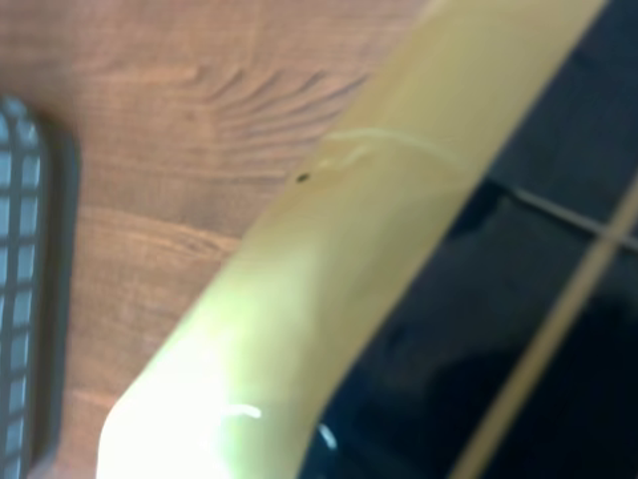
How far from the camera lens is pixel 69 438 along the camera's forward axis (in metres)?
0.408

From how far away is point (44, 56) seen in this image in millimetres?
387

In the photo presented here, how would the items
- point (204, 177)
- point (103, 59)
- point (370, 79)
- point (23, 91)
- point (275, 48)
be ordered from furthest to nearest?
point (23, 91) → point (103, 59) → point (204, 177) → point (275, 48) → point (370, 79)

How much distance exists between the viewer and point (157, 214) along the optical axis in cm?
35.3

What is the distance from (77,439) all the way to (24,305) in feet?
0.474

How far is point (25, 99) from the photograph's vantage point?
39.9 centimetres

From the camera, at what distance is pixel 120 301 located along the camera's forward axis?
373 millimetres

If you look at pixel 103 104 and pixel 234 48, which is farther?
pixel 103 104

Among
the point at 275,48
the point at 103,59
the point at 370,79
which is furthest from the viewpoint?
the point at 103,59

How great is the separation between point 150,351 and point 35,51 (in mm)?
289

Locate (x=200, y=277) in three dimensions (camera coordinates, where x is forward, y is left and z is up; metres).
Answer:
(0.341, 0.093, -0.030)

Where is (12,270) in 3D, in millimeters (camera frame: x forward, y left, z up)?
(335, 236, -24)

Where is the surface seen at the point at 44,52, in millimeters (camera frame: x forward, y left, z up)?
(387, 245, 166)

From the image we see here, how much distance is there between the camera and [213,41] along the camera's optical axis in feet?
1.064

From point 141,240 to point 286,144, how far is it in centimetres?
15.1

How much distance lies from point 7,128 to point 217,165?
0.492 feet

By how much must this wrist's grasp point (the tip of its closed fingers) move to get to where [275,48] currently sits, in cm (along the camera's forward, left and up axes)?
(21.1, 3.2, 16.9)

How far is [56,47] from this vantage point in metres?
0.382

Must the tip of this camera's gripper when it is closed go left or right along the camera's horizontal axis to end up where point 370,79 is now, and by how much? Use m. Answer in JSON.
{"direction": "right", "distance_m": 0.033}

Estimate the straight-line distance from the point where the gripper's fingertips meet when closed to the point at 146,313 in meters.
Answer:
0.306

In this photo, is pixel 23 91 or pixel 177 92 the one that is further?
pixel 23 91

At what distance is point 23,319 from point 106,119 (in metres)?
0.178

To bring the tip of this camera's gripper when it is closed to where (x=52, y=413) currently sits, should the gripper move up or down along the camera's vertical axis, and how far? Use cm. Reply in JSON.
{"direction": "down", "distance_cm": 12.8}

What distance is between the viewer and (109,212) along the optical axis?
371mm

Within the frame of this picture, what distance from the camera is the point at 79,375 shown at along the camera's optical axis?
0.398 m

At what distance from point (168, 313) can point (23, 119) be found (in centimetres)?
18.3

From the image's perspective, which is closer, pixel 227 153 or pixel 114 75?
pixel 227 153
